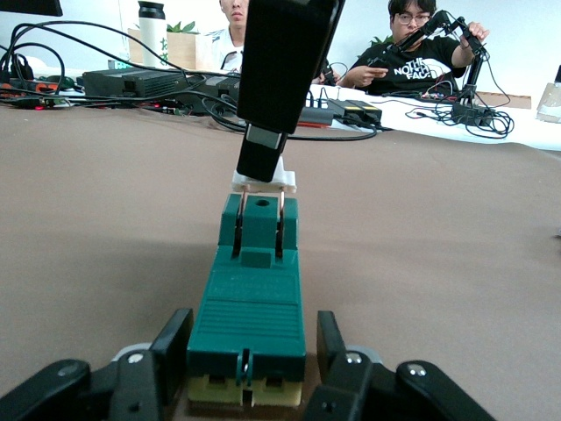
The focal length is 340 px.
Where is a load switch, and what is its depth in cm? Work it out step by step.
Pixel: (250, 298)
Endpoints: (202, 299), (301, 299)
Size in the image = 301 - 202 = 99 px
Physical size ≈ 4.2 cm
Depth = focal length · physical size / size in the image = 340 · 4.2 / 99 = 14.4 cm
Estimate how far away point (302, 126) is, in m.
0.597
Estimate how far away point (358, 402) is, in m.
0.087
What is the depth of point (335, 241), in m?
0.252
